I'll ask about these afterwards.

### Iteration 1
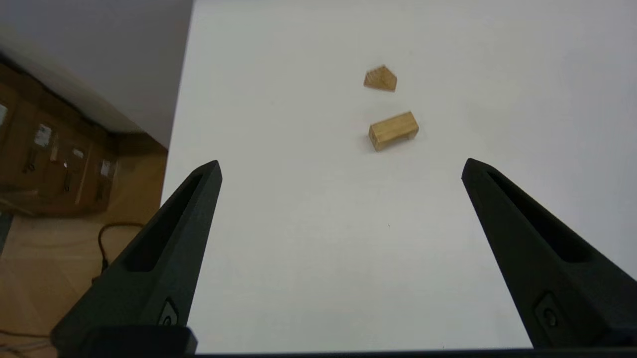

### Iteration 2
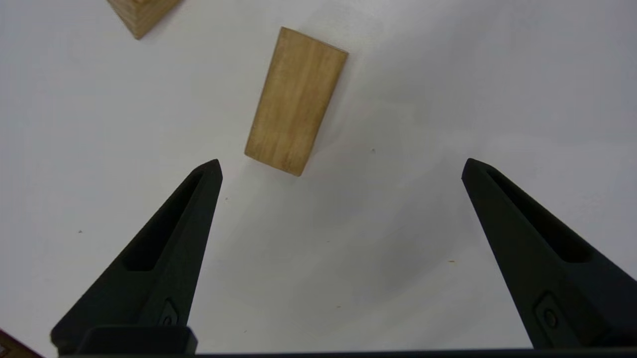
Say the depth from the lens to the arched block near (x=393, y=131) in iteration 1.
Estimated at 0.429m.

